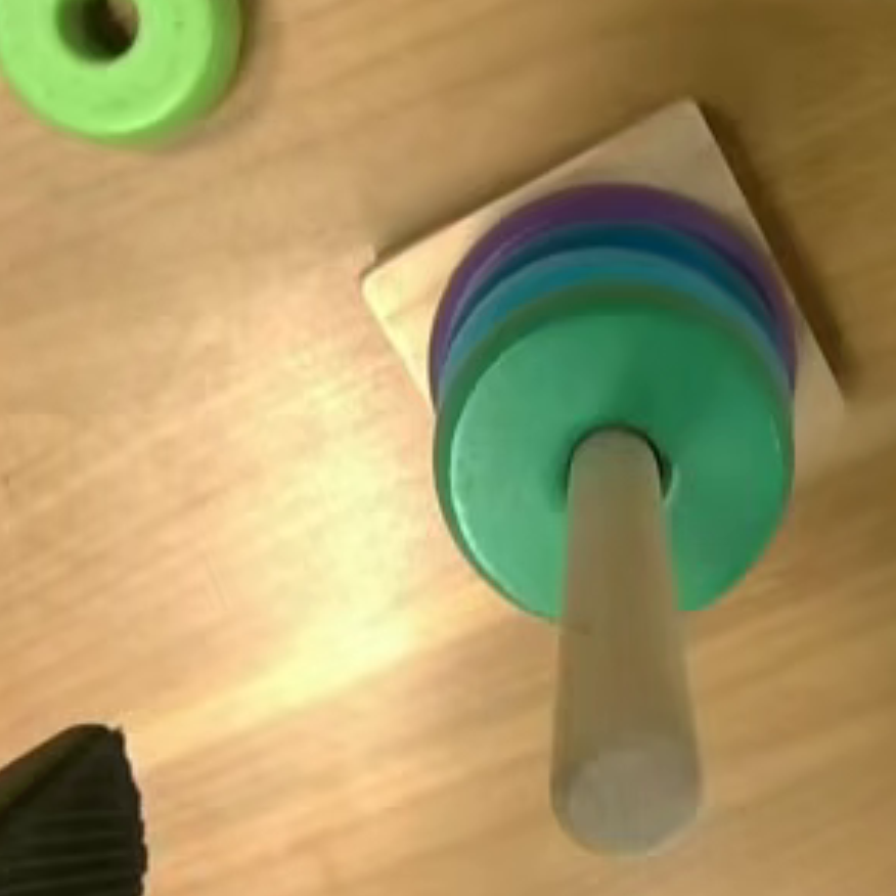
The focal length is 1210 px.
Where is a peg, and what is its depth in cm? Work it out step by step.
Position in the image: (627, 658)
Edges: (560, 642), (682, 642)
Apparent span = 682 - 560 = 122 px
True span: about 1.3 cm
Distance from the camera = focal length * true span / apparent span = 1210 * 1.3 / 122 = 12.9 cm
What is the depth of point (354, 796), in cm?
31.5
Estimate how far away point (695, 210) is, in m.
0.25
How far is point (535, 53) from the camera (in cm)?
27.1
